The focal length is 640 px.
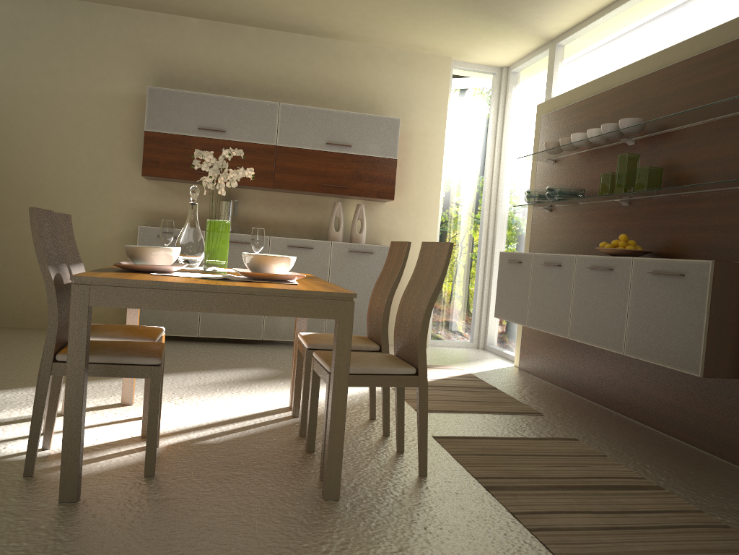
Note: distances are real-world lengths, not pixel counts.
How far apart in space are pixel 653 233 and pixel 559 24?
234cm

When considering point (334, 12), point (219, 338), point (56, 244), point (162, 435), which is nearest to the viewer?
point (56, 244)

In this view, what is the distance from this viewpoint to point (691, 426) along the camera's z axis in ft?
11.9

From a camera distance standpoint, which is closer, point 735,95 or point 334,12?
point 735,95

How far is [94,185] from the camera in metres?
5.89

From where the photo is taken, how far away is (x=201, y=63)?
19.8ft

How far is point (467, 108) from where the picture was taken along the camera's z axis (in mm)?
6747

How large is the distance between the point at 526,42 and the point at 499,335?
2850 mm

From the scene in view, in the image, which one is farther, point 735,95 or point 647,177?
point 647,177

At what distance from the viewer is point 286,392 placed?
4.13 meters

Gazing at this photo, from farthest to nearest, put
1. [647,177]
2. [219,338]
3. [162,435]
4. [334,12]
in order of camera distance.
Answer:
[219,338], [334,12], [647,177], [162,435]

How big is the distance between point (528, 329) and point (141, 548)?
423 centimetres

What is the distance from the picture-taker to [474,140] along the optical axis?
679 cm

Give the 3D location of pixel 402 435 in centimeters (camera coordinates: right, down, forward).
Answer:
(16, 76, 307)

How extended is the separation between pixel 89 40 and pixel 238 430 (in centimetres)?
433

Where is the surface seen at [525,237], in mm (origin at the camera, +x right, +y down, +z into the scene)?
(1432, -367, 5868)

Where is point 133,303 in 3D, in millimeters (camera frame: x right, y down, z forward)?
(-825, 89, 2234)

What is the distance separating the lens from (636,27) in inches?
183

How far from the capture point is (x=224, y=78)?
6.08 metres

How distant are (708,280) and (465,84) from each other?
421cm

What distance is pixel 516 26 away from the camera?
5.56m

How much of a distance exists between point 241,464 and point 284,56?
4537 millimetres

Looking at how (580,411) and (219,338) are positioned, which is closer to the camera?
(580,411)
